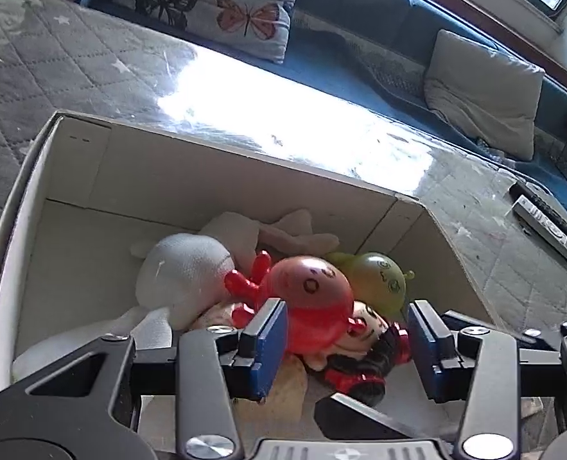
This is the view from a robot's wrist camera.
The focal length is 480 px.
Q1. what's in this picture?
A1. A gripper is held over an open box with several toys inside, including a shiny red one and a green one.

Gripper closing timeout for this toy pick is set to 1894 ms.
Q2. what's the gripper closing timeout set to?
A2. The gripper closing timeout is 1894 ms.

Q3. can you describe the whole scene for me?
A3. An open pale box of small toys and plush sits on a quilted grey surface with a clear, glossy patch of glare behind it. Dark gripper fingers reach in from the bottom of the frame. Further back there's blue seating with cushions, and a remote lies off to the right.

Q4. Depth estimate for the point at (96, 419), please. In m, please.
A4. 0.068 m

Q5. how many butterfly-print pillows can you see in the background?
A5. Just one

